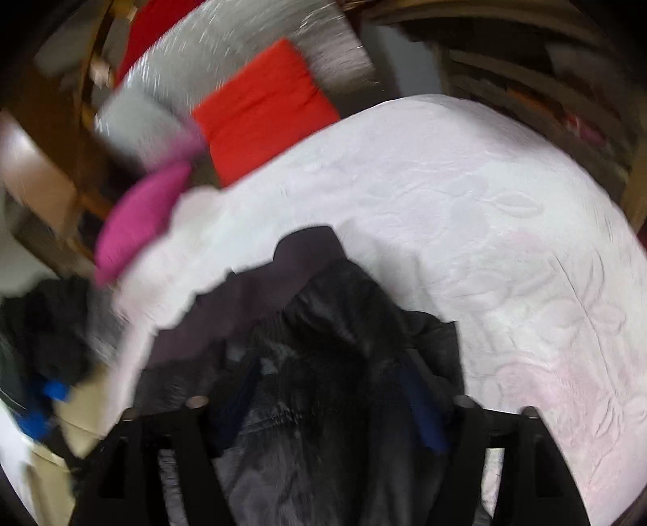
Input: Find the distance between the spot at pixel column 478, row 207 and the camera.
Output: 21.0 cm
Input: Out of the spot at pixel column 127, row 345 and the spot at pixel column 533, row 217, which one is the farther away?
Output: the spot at pixel column 127, row 345
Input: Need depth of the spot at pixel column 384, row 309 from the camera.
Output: 18.0 cm
